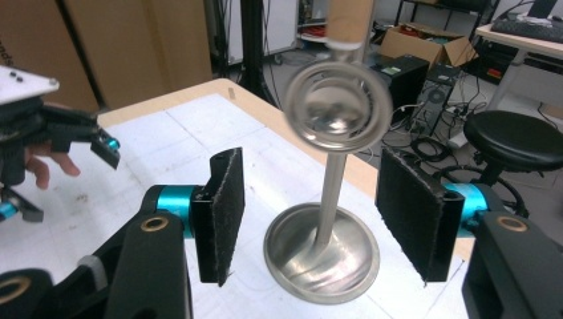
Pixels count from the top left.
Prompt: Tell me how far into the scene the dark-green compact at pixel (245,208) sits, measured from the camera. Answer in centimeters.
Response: I don't see the dark-green compact anywhere in the frame.

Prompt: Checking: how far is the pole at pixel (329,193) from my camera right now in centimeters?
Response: Around 30.5 cm.

